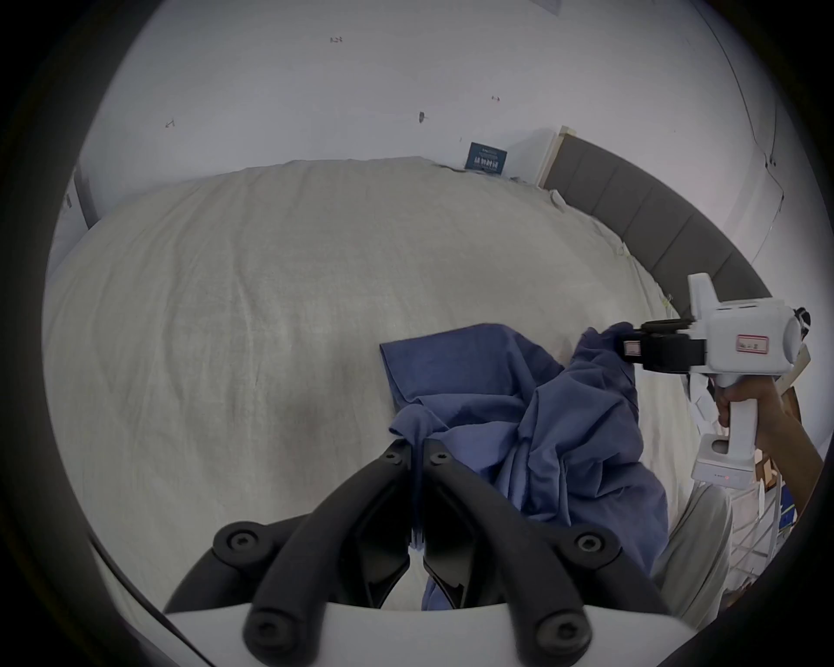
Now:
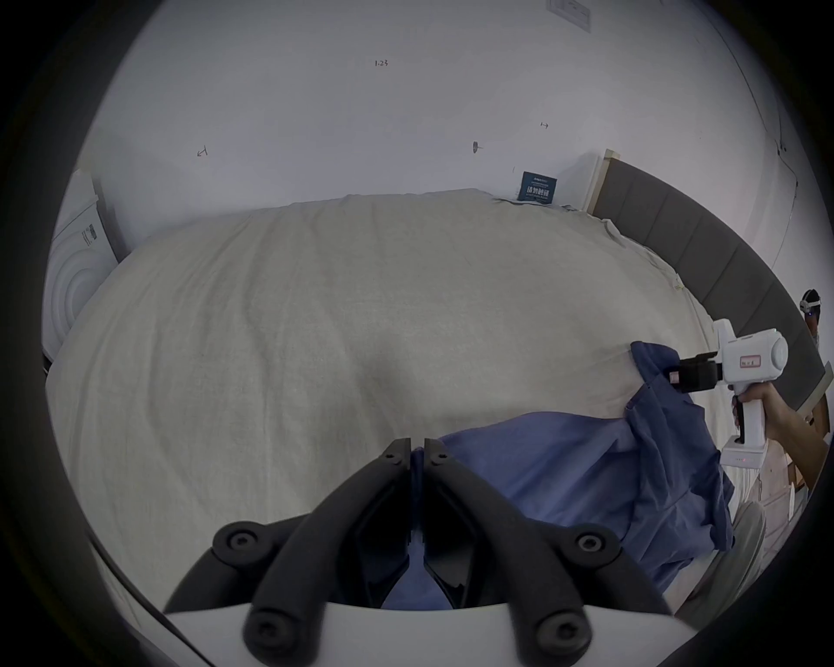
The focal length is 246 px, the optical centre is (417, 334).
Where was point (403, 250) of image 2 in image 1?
[318, 199]
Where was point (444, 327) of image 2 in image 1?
[323, 250]
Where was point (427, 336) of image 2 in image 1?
[305, 256]
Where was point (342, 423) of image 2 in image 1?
[215, 316]
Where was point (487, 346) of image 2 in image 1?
[357, 264]
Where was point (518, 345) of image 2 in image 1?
[391, 265]
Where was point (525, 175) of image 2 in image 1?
[473, 145]
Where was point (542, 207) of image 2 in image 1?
[488, 177]
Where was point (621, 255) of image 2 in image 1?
[558, 218]
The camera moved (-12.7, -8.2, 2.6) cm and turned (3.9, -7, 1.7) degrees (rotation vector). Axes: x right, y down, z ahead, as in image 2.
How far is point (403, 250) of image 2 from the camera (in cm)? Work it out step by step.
Match in image 1: (318, 199)
Lens distortion: too large to triangulate
Depth: about 43.5 cm
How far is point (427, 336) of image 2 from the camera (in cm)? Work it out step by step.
Match in image 1: (305, 256)
Lens distortion: too large to triangulate
Depth: about 29.7 cm
